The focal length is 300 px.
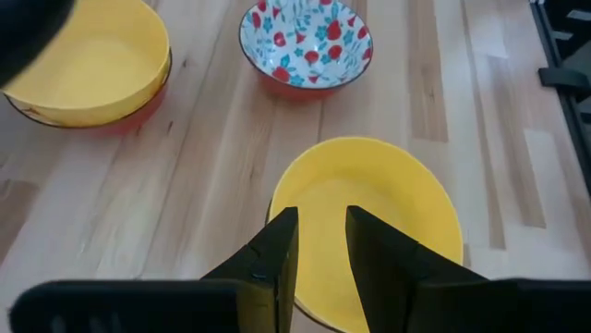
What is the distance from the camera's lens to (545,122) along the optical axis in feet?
1.073

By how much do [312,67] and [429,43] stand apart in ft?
0.525

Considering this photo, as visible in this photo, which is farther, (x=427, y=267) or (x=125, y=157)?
(x=125, y=157)

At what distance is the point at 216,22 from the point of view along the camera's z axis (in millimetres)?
338

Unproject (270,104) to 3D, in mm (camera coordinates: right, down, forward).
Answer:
(-27, -65, 298)

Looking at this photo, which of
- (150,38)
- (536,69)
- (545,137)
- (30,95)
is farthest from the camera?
(536,69)

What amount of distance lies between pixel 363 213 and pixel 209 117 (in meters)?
0.223

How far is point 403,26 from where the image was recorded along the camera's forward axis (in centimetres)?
36.9

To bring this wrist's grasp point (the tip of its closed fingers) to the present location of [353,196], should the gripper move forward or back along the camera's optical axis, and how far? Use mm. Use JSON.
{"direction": "forward", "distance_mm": 120}

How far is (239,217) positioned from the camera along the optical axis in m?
0.248

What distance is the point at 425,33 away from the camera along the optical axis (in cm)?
36.7

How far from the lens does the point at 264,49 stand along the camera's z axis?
299 mm

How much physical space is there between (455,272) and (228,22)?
0.355 m

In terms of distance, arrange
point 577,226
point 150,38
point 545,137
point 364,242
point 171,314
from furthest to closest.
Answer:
point 545,137 → point 577,226 → point 150,38 → point 364,242 → point 171,314

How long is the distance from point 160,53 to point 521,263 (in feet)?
1.161

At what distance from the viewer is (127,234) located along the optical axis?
0.233 m

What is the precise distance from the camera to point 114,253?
0.226 metres

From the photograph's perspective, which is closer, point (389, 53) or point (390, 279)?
point (390, 279)

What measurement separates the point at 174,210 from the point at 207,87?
128 millimetres

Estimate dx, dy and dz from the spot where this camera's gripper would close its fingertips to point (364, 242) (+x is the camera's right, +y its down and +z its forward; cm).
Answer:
(0.9, 0.2, -2.4)

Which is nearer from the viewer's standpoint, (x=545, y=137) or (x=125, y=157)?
(x=125, y=157)

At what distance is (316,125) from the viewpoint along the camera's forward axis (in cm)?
29.4

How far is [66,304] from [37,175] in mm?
281

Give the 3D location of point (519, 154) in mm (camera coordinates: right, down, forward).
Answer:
(228, -15, 304)

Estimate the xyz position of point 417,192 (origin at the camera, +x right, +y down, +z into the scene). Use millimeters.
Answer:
(83, 16, 207)

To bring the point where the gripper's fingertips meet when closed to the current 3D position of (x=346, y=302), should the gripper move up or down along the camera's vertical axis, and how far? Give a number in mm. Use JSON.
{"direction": "down", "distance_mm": 66}

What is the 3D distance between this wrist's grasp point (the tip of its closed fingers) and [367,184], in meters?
0.126
